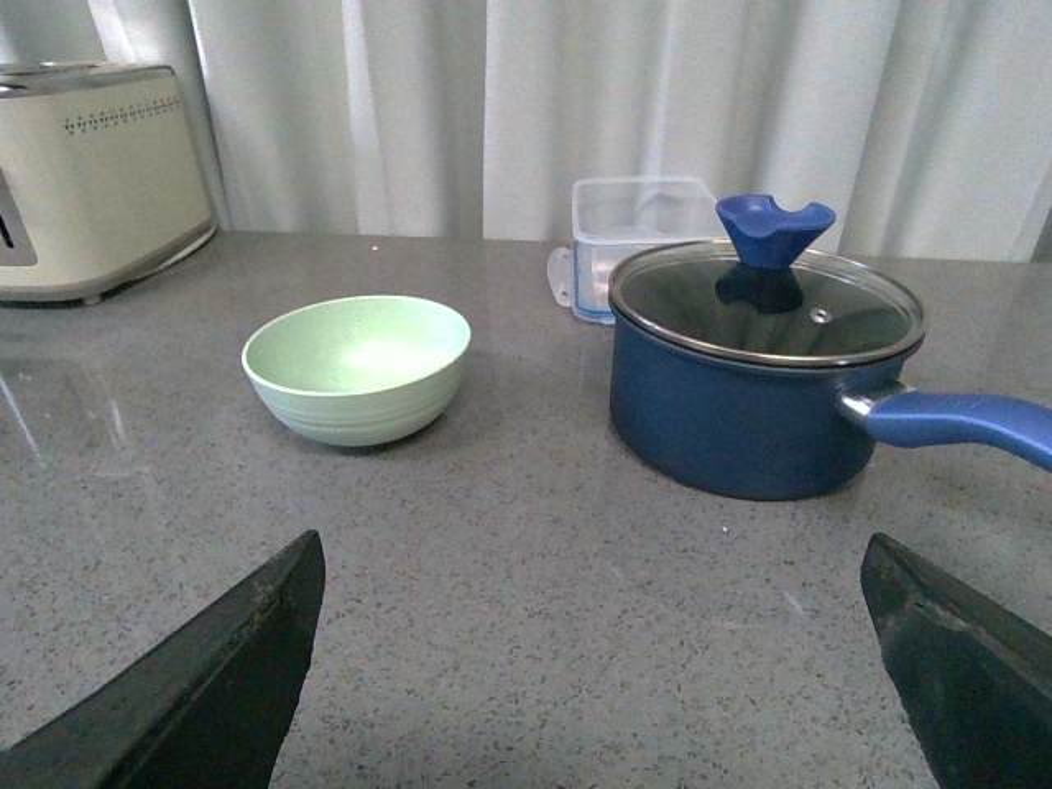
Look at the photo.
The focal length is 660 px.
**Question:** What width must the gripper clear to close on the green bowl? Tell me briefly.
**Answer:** The breadth of the green bowl is about 118 millimeters.

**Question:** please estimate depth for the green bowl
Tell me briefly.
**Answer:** The green bowl is at a depth of 443 millimeters.

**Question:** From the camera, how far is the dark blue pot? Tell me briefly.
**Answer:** The camera sees the dark blue pot at a depth of 305 millimeters.

